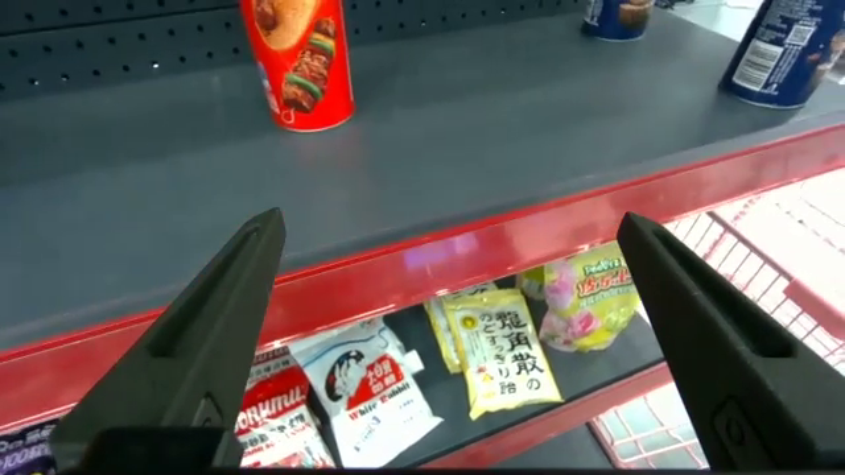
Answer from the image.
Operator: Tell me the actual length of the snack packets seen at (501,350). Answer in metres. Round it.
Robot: 0.18 metres
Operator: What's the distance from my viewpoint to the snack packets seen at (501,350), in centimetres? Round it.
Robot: 64 centimetres
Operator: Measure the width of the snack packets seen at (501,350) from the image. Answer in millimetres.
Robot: 122 millimetres
